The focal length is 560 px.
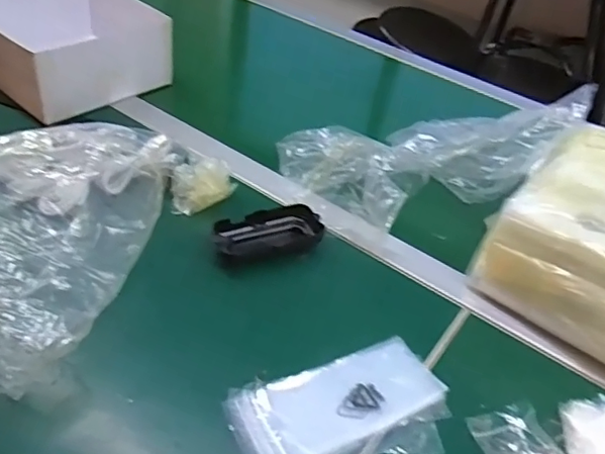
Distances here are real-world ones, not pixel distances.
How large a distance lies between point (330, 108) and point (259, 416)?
2326 millimetres

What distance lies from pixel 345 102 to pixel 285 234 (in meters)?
2.129

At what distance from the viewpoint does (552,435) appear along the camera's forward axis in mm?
446

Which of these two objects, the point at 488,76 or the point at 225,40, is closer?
the point at 488,76

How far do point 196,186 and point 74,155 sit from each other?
0.412ft

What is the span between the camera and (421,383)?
1.557 feet

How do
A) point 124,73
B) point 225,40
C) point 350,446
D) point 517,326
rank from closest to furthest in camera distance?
point 350,446
point 517,326
point 124,73
point 225,40

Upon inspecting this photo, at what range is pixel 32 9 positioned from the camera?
83.8cm

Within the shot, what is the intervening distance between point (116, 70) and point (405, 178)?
395 millimetres

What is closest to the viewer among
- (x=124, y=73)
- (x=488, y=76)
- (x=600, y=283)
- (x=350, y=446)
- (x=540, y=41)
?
(x=350, y=446)

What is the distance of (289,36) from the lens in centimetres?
244.5

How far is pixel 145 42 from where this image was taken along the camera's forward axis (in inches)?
28.63

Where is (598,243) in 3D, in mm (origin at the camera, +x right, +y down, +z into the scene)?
(243, 14, 480)

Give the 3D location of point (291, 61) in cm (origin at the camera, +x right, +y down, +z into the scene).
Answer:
(-5.3, -73.2, 251.0)

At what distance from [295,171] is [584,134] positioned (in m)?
0.309

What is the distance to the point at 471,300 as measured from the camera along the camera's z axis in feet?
1.830

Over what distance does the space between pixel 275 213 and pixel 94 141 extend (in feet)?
0.658

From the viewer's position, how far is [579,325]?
50.4cm

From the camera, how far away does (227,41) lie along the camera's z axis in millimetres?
2358

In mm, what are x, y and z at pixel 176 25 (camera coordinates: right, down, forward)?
(-457, -722, 2016)

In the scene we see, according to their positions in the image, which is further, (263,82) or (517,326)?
(263,82)

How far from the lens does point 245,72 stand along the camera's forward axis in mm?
2535
